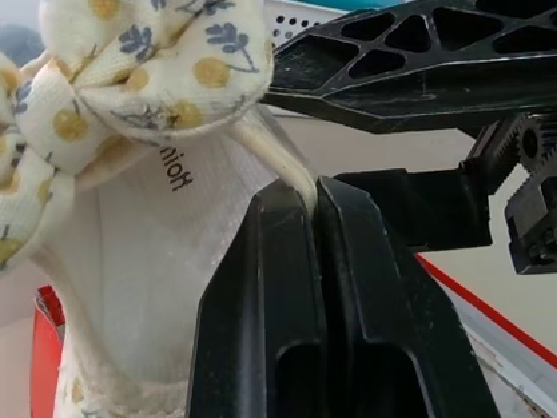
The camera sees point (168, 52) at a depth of 2.7 inches.
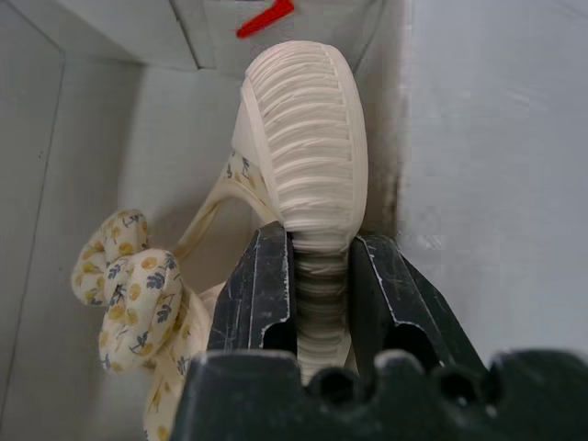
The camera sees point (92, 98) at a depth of 7.6 inches.
